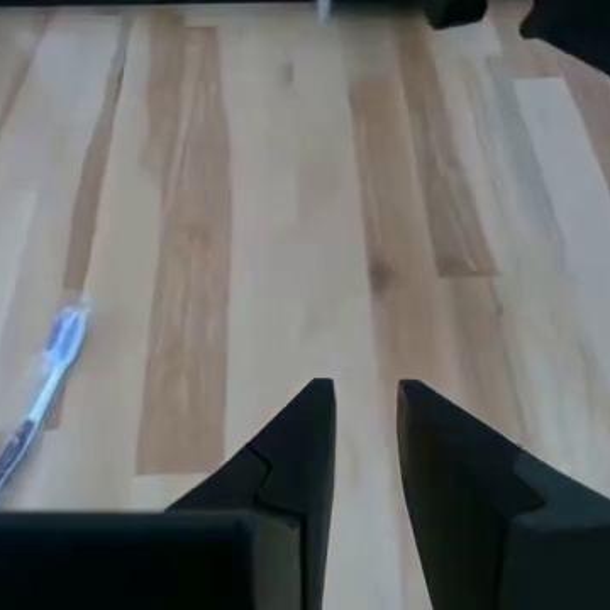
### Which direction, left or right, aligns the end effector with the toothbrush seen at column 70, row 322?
left

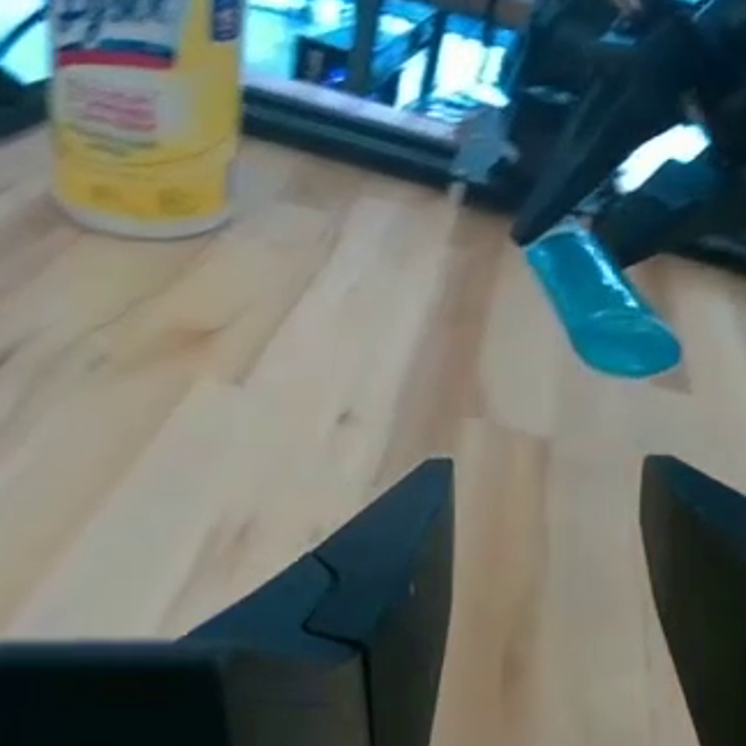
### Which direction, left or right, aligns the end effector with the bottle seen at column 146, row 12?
left

